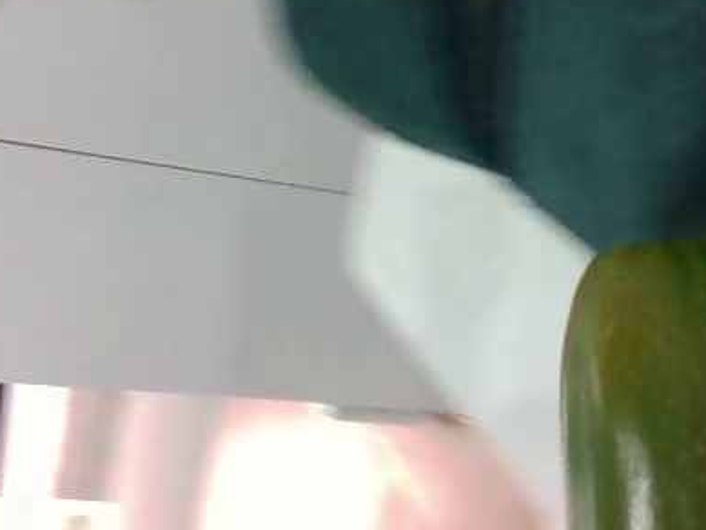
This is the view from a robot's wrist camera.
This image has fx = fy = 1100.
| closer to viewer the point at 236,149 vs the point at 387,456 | The point at 236,149. |
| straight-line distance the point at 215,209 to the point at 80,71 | 0.25 m. |
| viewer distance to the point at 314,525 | 2.10 m. |
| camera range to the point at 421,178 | 0.79 m. |
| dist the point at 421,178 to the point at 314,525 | 1.43 m. |
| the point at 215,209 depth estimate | 1.54 m. |
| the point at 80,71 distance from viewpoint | 1.43 m. |
